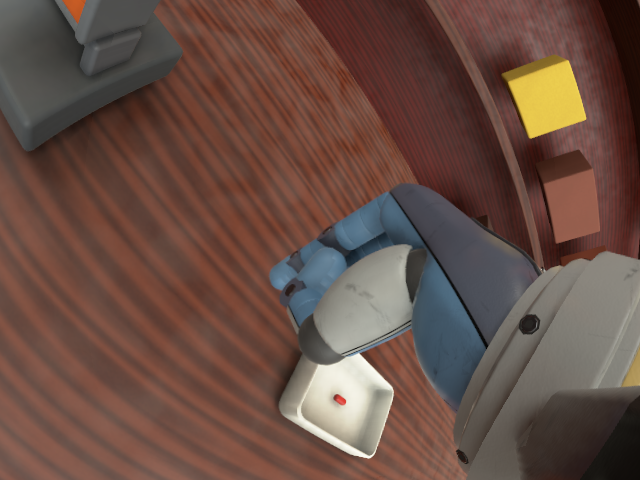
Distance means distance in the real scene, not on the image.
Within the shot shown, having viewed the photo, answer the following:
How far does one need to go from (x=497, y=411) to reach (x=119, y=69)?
208 millimetres

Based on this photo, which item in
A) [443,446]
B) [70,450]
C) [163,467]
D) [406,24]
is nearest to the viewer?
[70,450]

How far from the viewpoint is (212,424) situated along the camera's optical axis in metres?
0.165

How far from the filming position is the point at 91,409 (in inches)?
4.49

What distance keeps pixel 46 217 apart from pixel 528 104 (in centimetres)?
104.4

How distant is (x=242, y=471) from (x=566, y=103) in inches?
42.63

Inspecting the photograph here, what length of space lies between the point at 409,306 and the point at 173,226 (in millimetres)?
163

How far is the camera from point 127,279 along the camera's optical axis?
153mm

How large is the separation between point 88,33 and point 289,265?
0.152m

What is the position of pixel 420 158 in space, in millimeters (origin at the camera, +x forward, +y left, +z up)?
(1291, -454, 368)

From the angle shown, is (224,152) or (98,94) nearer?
(98,94)

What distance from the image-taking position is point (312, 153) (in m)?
0.318

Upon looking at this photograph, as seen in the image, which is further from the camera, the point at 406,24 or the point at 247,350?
the point at 406,24

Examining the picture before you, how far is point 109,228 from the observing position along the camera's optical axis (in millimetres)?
150

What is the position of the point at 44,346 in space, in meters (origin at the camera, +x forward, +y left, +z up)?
(0.105, 0.143, -0.055)

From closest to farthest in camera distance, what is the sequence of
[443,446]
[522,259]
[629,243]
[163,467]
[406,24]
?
[522,259], [163,467], [443,446], [406,24], [629,243]

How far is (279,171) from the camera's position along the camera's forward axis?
0.273 meters

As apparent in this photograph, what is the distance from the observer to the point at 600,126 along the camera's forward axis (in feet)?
2.659

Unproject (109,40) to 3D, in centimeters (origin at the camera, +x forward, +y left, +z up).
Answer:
(10.2, 10.4, 9.9)

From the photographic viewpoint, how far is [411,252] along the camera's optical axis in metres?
0.084

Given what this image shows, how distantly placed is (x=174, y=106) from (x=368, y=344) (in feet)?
0.711

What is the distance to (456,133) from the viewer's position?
1145mm

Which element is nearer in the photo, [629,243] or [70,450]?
[70,450]
